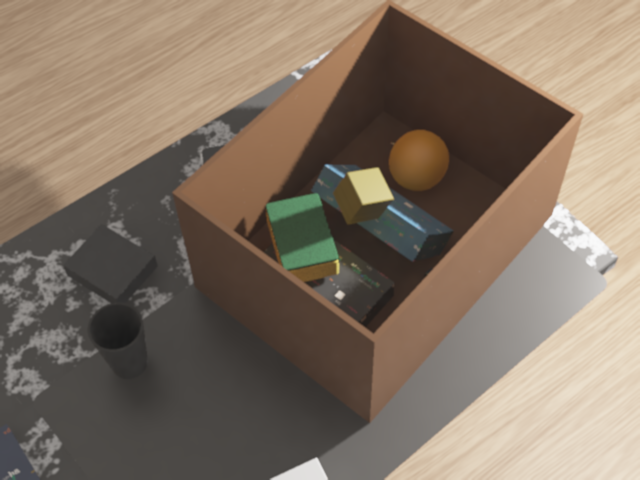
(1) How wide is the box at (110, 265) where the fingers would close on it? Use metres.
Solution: Just about 0.10 m.
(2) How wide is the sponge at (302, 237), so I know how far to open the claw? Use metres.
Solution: About 0.07 m across.
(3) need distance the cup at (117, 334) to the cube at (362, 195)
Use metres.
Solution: roughly 0.35 m
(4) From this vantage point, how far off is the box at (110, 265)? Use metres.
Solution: I'd estimate 1.39 m.
